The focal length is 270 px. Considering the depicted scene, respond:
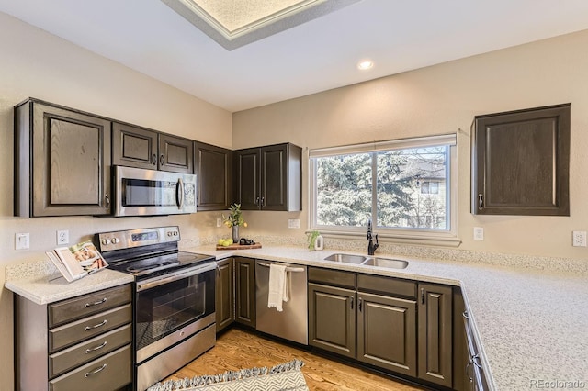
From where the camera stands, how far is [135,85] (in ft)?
8.79

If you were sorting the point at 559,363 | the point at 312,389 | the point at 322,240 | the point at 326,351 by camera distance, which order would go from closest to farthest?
the point at 559,363 < the point at 312,389 < the point at 326,351 < the point at 322,240

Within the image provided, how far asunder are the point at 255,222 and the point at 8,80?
8.48 ft

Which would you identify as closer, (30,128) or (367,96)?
(30,128)

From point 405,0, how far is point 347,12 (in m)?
0.37

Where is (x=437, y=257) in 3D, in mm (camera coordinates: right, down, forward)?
(1355, 584, 2559)

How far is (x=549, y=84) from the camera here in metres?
2.16

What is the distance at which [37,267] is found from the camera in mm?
1979

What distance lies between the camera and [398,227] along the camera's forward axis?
9.30ft

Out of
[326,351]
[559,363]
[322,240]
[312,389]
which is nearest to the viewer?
[559,363]

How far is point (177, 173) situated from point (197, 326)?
1471mm

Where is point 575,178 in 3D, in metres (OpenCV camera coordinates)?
(2.15, -0.13, 2.08)

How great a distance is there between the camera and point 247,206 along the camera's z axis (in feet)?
11.0

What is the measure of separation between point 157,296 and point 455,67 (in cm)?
326

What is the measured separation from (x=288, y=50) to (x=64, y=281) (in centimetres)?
243

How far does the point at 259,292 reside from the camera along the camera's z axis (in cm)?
283

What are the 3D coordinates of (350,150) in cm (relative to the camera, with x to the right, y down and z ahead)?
(63, -50, 303)

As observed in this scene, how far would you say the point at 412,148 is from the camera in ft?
8.95

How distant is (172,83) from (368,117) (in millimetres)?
2173

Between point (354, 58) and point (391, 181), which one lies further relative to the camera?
point (391, 181)

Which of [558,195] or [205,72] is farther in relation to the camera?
[205,72]

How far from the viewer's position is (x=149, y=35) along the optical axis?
2.10 meters

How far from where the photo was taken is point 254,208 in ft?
10.8
